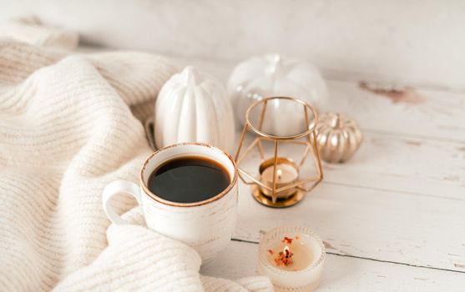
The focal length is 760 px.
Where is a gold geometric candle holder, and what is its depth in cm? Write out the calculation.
Position in the image: (277, 165)
Edges: (280, 97), (280, 207)
Size in the image = 207 - 97 = 110 px
True size ≈ 11.0 cm
Depth = focal length · true size / size in the image = 760 · 11.0 / 110 = 76.0 cm
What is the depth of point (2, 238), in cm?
65.1
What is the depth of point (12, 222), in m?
0.668
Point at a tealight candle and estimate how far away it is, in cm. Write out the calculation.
Position in the image: (281, 175)
Edges: (269, 158), (290, 194)
Size in the image = √((290 - 269)² + (194 - 158)²) = 42 px
True size ≈ 4.1 cm
Depth = focal length · true size / size in the image = 760 · 4.1 / 42 = 74.2 cm
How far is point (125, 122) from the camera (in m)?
0.732
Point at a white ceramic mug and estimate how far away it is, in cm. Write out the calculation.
Position in the image: (184, 216)
Edges: (108, 184), (235, 219)
Size in the image = √((235 - 108)² + (219 - 184)²) = 132 px
True size ≈ 10.9 cm
Depth = focal length · true size / size in the image = 760 · 10.9 / 132 = 62.8 cm
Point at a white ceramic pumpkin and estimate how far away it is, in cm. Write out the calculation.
Position in the image: (275, 85)
Edges: (228, 84), (326, 93)
Size in the image = √((326 - 228)² + (93 - 84)²) = 98 px
True size ≈ 10.4 cm
Depth = focal length · true size / size in the image = 760 · 10.4 / 98 = 80.7 cm
